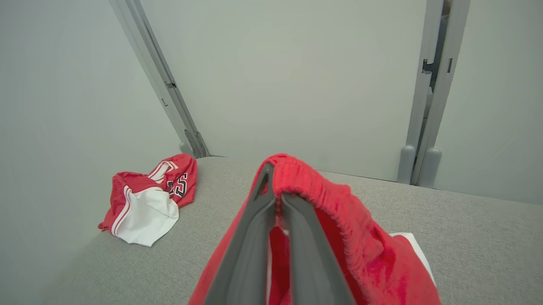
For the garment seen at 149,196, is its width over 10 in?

nope

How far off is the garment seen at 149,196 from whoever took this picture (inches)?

16.5

